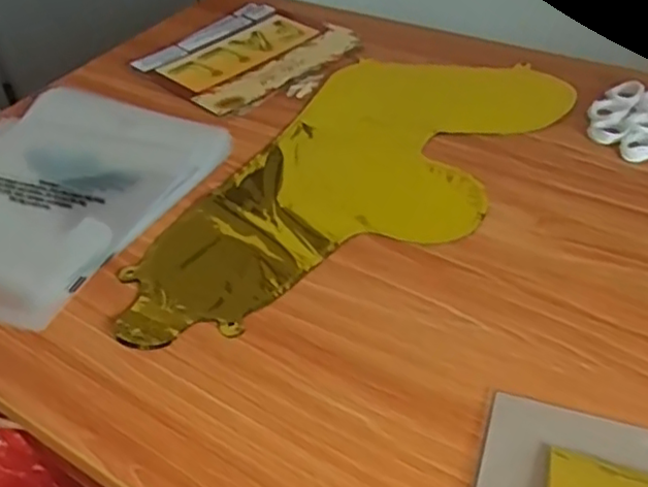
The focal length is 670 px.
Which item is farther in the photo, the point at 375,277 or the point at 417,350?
the point at 375,277

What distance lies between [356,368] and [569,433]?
11.9 cm

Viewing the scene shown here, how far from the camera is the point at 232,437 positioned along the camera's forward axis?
1.216 ft

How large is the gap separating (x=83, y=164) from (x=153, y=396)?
25.5cm

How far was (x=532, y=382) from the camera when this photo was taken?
376mm

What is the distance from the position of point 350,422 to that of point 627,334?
0.173 m

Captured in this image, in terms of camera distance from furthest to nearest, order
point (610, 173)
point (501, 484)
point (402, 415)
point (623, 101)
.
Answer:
point (623, 101), point (610, 173), point (402, 415), point (501, 484)

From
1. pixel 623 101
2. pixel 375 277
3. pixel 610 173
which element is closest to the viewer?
pixel 375 277

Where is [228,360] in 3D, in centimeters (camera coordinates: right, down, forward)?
(-5.7, 7.0, 40.2)

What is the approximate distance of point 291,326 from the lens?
421 mm

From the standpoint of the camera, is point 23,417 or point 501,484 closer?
point 501,484

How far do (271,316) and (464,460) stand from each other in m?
0.149

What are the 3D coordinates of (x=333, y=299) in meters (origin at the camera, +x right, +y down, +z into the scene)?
(0.006, 0.036, 0.434)

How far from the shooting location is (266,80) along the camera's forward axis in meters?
0.642

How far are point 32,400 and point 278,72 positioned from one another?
0.388m

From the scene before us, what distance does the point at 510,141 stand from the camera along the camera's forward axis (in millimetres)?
553

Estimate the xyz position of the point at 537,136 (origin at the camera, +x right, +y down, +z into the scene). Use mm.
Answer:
(176, -88, 556)

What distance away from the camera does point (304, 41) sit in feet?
2.296

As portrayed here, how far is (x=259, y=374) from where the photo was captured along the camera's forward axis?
39.5 cm

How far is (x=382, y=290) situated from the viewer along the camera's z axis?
43.5 cm

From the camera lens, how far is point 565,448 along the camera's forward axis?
0.343 metres

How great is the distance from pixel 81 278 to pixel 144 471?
15.0 centimetres

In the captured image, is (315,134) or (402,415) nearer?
(402,415)
